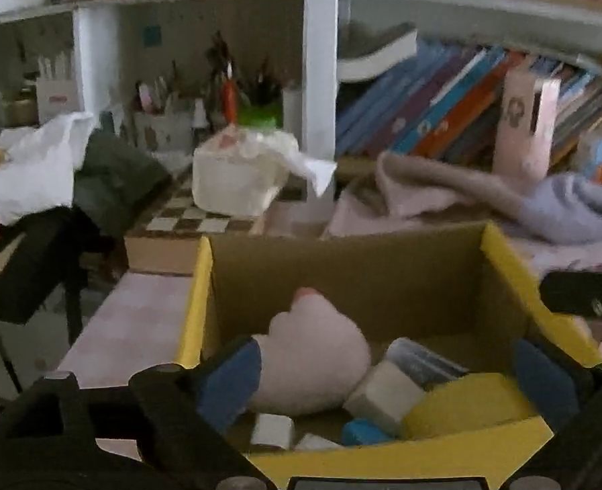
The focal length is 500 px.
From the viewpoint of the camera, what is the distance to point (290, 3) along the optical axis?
2.858ft

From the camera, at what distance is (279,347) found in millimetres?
359

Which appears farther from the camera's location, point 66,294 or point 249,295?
point 66,294

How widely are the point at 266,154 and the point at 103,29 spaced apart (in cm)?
51.1

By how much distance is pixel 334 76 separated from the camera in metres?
0.652

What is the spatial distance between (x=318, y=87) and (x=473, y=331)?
397 millimetres

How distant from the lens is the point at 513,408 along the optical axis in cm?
27.1

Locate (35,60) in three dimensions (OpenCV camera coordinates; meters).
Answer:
(-0.639, -0.408, 0.995)

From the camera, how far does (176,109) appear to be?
2.820 ft

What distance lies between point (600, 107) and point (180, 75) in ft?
2.548

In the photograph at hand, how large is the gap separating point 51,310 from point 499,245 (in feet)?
3.082

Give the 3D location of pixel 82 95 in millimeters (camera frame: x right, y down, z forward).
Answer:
(-386, -248, 781)

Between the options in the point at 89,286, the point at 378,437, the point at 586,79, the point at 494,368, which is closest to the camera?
the point at 378,437

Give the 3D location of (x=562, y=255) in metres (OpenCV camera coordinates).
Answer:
(0.332, 0.017, 0.580)

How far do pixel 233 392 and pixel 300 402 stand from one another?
0.238 m

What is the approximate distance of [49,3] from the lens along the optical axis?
29.46 inches

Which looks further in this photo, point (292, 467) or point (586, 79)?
point (586, 79)

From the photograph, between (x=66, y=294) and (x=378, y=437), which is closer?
(x=378, y=437)

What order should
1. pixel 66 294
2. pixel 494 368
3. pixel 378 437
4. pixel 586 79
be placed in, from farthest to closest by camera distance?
pixel 66 294
pixel 586 79
pixel 494 368
pixel 378 437

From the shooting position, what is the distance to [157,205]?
2.037 ft

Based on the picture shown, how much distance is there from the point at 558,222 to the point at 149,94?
2.321 ft

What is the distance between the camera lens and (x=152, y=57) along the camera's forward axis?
954 mm

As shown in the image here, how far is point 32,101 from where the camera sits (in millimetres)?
903
